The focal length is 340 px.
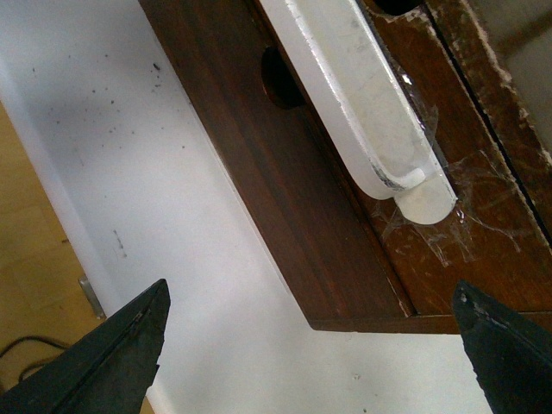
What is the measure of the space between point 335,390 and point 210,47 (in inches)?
11.79

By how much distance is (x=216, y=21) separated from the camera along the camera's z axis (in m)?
0.231

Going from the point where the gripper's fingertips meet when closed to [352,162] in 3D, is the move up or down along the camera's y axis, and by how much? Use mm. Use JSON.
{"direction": "up", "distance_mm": 44}

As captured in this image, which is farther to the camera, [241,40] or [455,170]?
[241,40]

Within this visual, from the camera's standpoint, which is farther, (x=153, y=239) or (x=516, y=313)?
(x=153, y=239)

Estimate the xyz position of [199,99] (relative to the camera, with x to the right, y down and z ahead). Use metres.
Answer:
(-0.065, -0.094, 0.290)

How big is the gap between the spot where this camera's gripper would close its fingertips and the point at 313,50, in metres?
0.101

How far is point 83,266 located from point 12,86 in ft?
0.445

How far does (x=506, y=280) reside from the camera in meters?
0.154

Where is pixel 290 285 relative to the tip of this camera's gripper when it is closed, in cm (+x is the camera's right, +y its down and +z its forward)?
(0.4, 4.1, 19.5)

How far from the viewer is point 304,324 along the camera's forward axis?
0.992ft

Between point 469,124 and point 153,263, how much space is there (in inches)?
8.49

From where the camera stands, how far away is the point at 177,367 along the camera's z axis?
240mm

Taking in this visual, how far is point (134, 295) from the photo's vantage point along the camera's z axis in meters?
0.238

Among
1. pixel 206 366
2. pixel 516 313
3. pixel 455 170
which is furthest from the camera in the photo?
pixel 206 366

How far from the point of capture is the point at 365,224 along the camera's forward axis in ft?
0.662

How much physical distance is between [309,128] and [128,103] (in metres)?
0.162

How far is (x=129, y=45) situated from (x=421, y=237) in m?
0.280

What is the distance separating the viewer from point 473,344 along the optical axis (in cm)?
9.0

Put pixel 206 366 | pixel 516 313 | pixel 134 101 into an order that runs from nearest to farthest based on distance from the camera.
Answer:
pixel 516 313, pixel 206 366, pixel 134 101

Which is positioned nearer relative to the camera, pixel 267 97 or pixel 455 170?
pixel 455 170

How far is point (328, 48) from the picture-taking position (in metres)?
0.151

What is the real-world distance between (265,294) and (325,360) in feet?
0.271

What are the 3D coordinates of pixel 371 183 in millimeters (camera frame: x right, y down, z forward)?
(41, -12, 148)

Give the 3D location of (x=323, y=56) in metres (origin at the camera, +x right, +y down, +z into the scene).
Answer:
(0.020, -0.066, 0.147)

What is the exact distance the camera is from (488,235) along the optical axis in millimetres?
152

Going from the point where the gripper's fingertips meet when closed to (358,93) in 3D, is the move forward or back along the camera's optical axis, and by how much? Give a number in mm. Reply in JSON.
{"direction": "forward", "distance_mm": 55}
